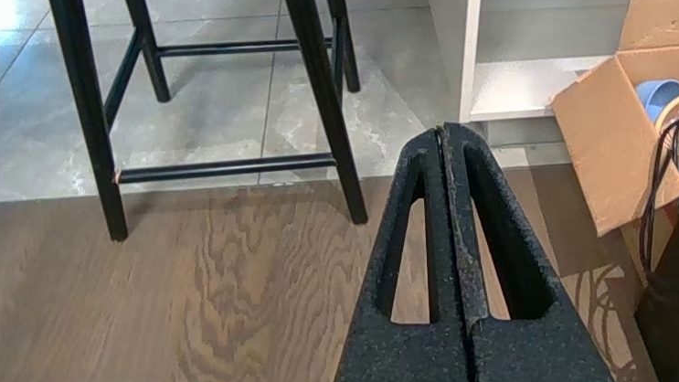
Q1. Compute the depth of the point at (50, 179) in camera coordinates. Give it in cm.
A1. 114.7 centimetres

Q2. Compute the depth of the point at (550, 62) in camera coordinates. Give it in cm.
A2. 106.5 centimetres

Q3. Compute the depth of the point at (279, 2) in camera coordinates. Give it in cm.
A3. 156.4 centimetres

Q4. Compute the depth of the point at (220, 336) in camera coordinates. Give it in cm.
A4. 88.1 centimetres

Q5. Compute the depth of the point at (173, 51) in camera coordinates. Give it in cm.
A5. 117.9 centimetres

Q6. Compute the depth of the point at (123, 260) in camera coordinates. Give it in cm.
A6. 99.8 centimetres

